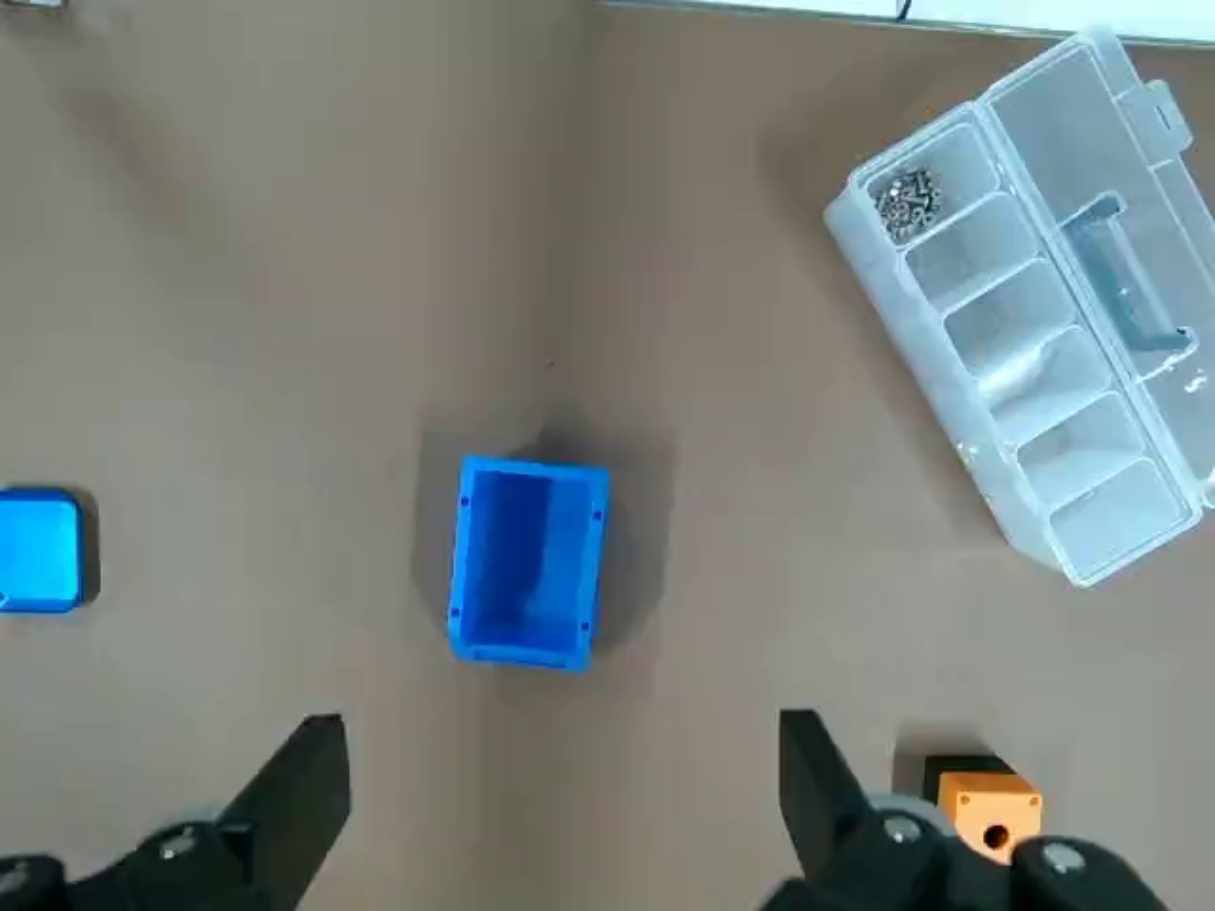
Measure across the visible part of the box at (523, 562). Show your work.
Real size ≈ 11.6 cm
Edge pixels: (451, 555), (601, 570)
Size in pixels = √((601 - 451)² + (570 - 555)²) = 151 px
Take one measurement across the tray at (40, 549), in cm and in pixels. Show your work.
Real size ≈ 10.9 cm
Edge pixels: (43, 488), (43, 612)
Size in pixels = 612 - 488 = 124 px
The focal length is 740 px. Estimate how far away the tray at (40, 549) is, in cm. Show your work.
Distance from the camera = focal length × real size / size in pixels = 740 × 10.9 / 124 = 65.0 cm
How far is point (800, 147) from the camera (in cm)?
61.0
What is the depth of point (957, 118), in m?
0.521
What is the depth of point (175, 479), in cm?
64.3
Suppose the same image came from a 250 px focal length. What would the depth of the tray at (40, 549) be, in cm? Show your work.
Distance from the camera = focal length × real size / size in pixels = 250 × 10.9 / 124 = 22.0 cm
